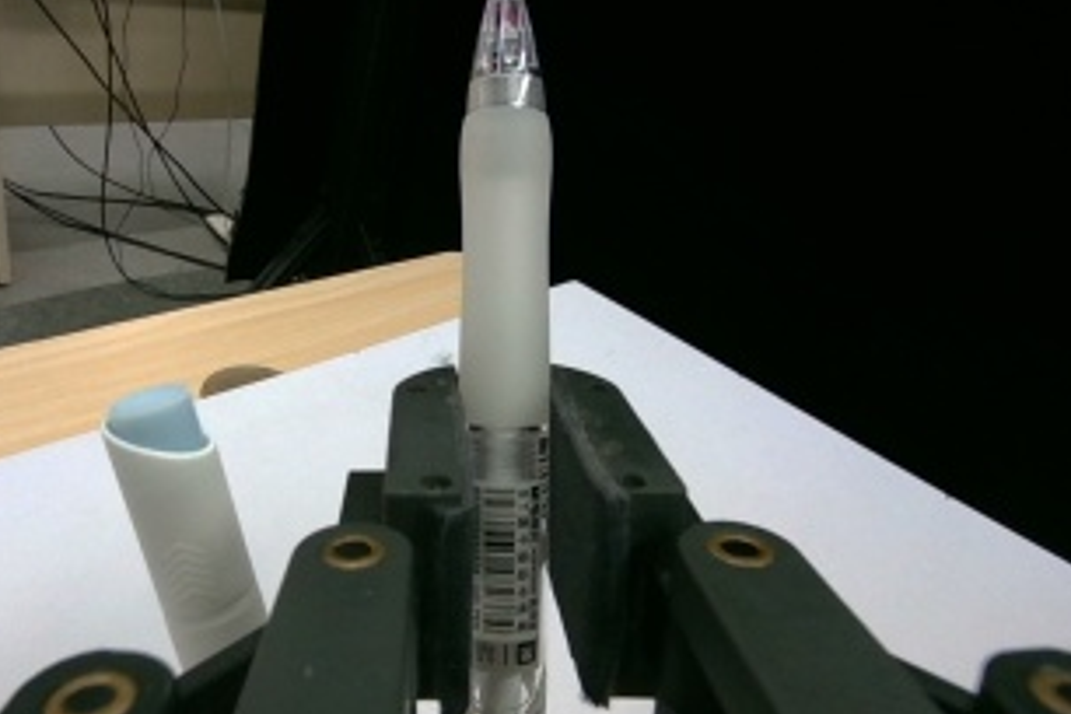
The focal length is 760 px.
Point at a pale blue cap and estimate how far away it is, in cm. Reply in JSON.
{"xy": [159, 421], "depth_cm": 9.3}
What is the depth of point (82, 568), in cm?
24.4
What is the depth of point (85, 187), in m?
2.051
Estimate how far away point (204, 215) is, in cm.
202.2
